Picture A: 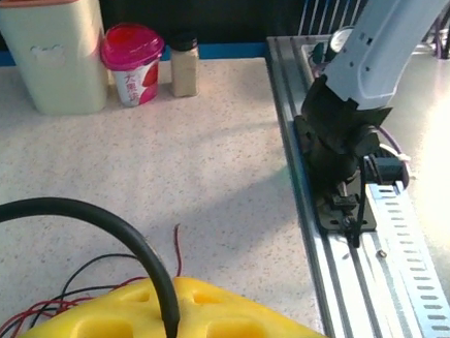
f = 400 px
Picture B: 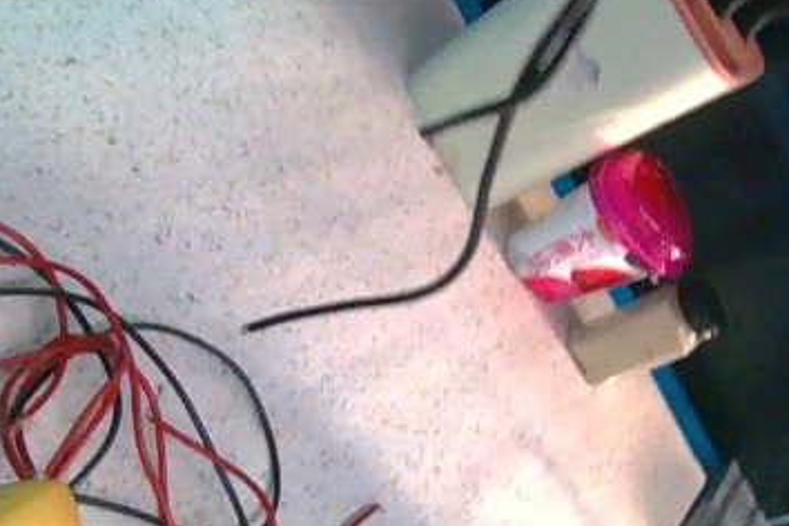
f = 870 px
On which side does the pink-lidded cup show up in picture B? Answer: right
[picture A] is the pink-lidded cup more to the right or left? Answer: left
